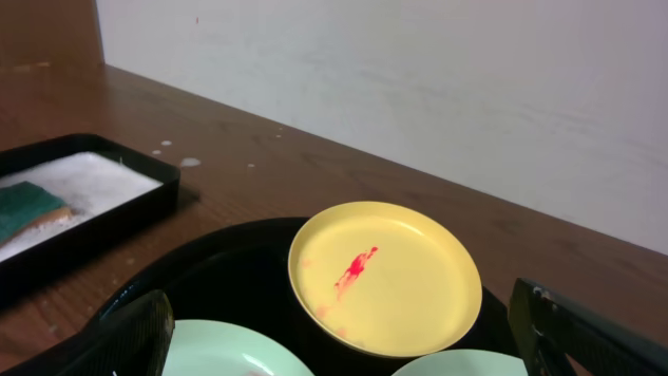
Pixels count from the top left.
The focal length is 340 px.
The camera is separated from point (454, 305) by 12.4 inches.
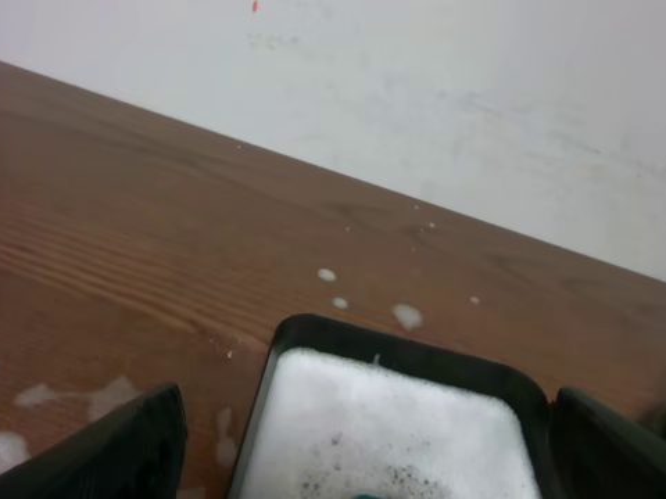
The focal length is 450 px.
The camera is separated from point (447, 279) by 18.2 inches.
